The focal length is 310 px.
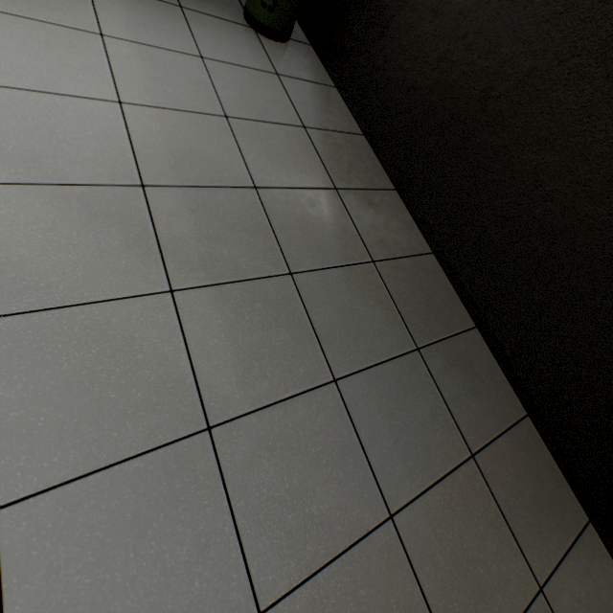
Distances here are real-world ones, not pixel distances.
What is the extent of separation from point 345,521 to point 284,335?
0.66 m

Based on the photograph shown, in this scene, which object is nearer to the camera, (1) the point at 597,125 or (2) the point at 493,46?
(1) the point at 597,125

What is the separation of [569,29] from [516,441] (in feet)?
5.91

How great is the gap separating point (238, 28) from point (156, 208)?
1.78 metres

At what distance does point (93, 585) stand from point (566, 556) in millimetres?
1746

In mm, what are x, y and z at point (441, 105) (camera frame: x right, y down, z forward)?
(778, -1160, 1771)

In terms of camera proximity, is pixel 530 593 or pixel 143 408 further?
pixel 530 593

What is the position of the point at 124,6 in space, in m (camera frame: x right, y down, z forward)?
(-1.03, -1.70, 1.74)

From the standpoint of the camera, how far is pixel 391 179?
2.05 metres

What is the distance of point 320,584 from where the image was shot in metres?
0.91

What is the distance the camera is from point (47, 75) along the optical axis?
1319 mm

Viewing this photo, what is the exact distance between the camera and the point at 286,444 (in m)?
1.04

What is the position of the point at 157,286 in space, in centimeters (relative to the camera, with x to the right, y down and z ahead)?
(-54, -7, 111)

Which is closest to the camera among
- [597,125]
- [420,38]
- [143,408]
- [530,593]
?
[143,408]

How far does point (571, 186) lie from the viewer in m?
1.35

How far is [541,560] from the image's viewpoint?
1238 mm

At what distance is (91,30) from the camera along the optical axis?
5.08 ft

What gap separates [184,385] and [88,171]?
93 cm

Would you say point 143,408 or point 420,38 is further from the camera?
point 420,38

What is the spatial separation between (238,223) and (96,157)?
0.61 metres

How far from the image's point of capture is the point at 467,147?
1.69 meters

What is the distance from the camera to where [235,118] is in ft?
5.55

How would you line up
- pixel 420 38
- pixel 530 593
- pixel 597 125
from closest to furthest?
pixel 530 593 → pixel 597 125 → pixel 420 38
